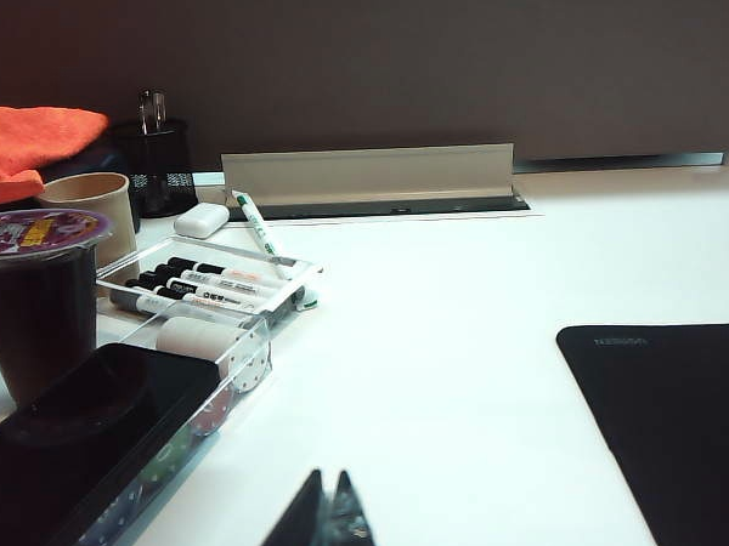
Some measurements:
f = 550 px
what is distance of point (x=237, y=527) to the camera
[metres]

0.272 metres

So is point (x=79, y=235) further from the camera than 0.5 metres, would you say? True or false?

false

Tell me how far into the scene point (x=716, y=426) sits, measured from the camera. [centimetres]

31.1 centimetres

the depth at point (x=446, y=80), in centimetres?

68.1 centimetres

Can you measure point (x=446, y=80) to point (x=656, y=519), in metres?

0.552 metres

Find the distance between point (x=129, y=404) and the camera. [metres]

0.274 metres

